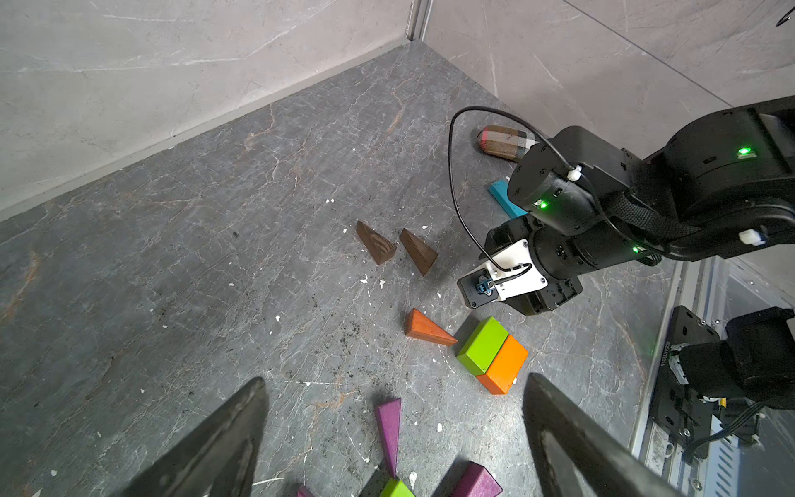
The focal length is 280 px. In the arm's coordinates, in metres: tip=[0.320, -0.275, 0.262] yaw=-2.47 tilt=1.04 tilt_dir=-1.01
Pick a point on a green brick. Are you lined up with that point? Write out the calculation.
Green brick: pixel (481, 347)
Spot straight below the gripper: (354, 415)
Error right in the image ≈ 0.143 m
Error up in the image ≈ 0.064 m
Image right, in the arm's axes = (cos(yaw), sin(yaw)) = (cos(-2.47), sin(-2.47)) = (-0.783, -0.622)
Image up, in the arm's axes = (-sin(yaw), cos(yaw)) = (0.622, -0.783)
Move = error right · image right + error up · image up = 0.143 · (-0.783, -0.622) + 0.064 · (0.622, -0.783) = (-0.072, -0.139) m
Target = tip + move = (0.320, -0.275) + (-0.072, -0.139) = (0.248, -0.414) m
Distance to move = √((-0.072)² + (-0.139)²) = 0.157 m
Lined up (within 0.02 m)? 0.157 ≥ 0.02, so no
